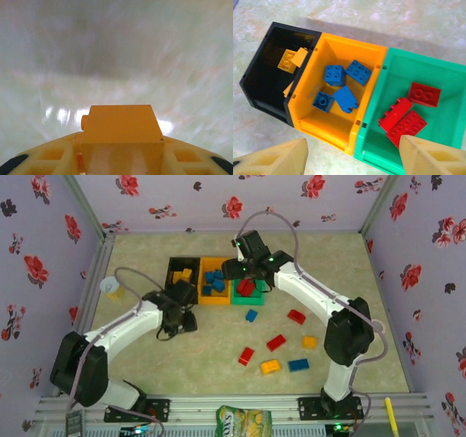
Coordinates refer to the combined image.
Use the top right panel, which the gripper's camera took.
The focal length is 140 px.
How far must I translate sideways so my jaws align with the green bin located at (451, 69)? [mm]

136 millimeters to the right, approximately.

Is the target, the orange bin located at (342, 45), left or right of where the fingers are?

Hmm, left.

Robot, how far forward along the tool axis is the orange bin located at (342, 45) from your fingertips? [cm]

Approximately 19.1 centimeters.

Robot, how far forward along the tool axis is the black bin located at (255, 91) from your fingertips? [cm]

19.1 centimeters along the approach axis.

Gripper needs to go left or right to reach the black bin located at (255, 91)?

My answer: left.

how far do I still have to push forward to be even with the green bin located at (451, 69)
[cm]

The green bin located at (451, 69): 11.6 centimeters.

